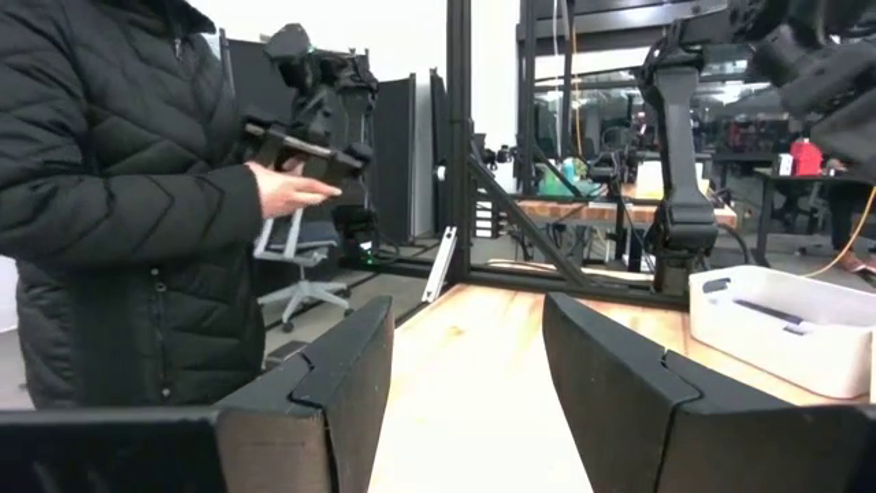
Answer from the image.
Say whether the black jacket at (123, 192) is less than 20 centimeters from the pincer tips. nope
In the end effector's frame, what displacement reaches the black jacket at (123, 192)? 31.0 centimeters to the left, 4.5 centimeters down and 31.6 centimeters forward
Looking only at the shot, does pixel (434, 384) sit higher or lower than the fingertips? lower
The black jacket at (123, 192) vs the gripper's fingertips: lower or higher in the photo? higher
